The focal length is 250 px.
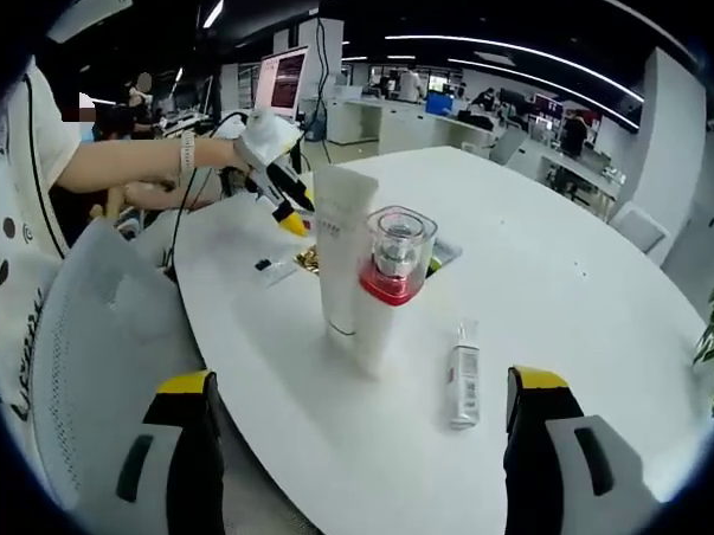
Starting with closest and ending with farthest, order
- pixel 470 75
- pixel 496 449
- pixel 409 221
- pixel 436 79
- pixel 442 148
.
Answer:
pixel 409 221 < pixel 496 449 < pixel 442 148 < pixel 470 75 < pixel 436 79

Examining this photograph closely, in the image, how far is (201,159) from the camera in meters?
0.28

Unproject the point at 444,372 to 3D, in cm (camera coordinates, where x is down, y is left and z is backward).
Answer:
(11.3, -9.3, -24.1)

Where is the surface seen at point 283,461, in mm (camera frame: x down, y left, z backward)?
(172, 66, -166)

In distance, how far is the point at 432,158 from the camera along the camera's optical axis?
33.47 inches

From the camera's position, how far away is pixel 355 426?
197 mm

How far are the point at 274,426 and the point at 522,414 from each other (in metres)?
0.21

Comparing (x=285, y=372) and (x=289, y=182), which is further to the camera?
(x=289, y=182)

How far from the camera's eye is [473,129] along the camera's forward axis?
228.5 centimetres

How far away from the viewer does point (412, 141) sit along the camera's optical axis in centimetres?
249.8

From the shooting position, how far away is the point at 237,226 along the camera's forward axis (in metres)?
0.44

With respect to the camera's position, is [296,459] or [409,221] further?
[296,459]

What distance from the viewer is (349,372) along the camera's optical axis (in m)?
0.24

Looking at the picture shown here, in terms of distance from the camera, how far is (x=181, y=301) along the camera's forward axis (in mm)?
305

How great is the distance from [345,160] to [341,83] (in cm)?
166.8

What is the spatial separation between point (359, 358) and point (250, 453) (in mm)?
147

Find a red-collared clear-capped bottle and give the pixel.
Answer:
(387,289)

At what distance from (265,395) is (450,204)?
1.725ft
